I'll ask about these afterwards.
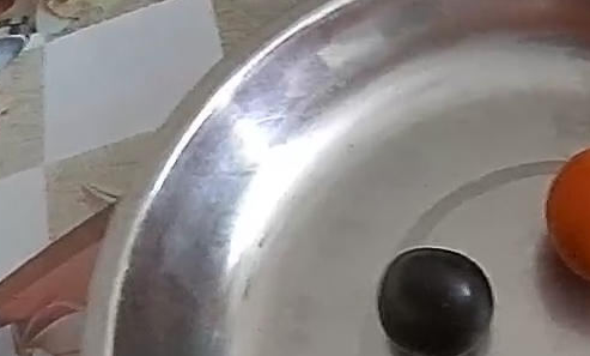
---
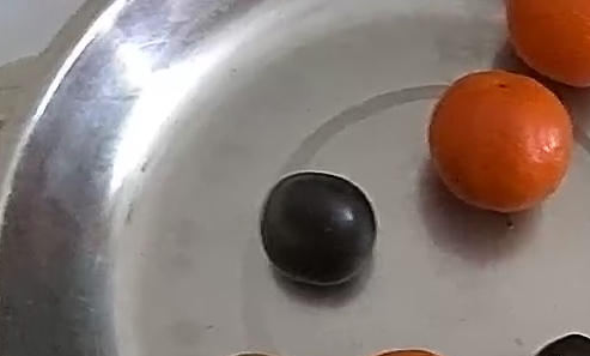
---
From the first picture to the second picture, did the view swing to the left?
no
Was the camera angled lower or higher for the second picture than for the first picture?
lower
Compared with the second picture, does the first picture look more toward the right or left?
left
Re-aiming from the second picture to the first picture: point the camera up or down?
up
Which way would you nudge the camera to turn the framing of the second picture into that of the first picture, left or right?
left
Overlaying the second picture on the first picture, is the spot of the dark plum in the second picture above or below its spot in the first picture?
above
